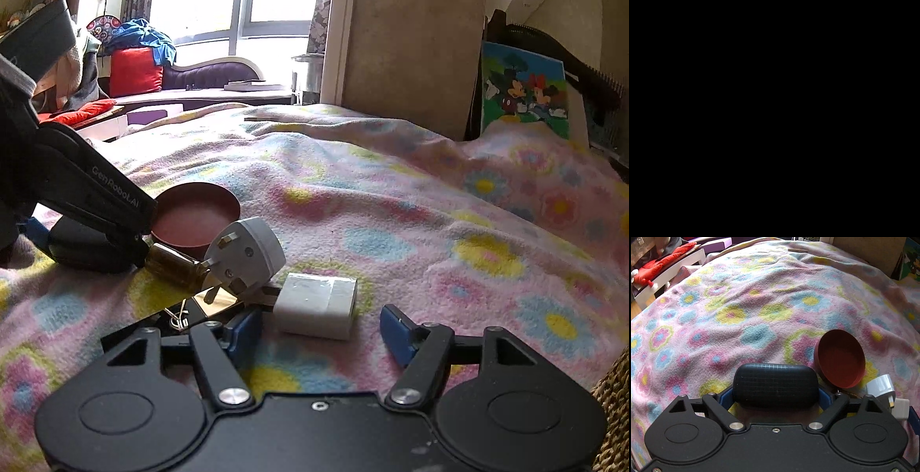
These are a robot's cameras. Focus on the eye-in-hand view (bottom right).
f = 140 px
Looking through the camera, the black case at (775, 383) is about 12.0 cm away.
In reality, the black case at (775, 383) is 4.1 cm wide.
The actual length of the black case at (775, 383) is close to 8.0 cm.
